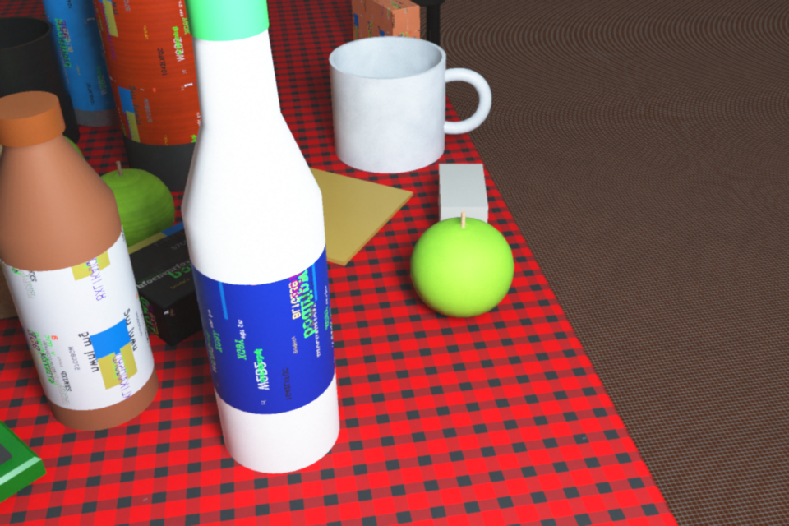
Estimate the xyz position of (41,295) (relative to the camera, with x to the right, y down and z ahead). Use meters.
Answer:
(-0.164, 0.015, 0.399)

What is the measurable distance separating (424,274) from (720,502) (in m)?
1.184

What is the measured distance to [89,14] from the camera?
70.1 centimetres

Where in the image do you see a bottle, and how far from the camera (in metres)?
(70,271), 0.394 metres

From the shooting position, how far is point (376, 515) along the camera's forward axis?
40.0cm

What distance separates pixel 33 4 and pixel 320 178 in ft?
1.959

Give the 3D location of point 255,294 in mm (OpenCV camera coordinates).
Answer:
(-59, 13, 360)

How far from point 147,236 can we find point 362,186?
6.66 inches

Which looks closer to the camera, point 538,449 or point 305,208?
point 305,208

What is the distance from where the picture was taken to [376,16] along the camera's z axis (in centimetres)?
80.9

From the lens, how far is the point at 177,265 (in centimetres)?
52.1

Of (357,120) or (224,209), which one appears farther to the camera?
(357,120)

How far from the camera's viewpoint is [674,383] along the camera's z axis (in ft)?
5.623

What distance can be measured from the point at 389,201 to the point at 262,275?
0.285 metres

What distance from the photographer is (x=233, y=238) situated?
34.5 cm

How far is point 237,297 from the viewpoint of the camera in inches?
14.23

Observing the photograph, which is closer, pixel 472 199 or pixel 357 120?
pixel 472 199

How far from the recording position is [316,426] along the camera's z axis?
0.416m
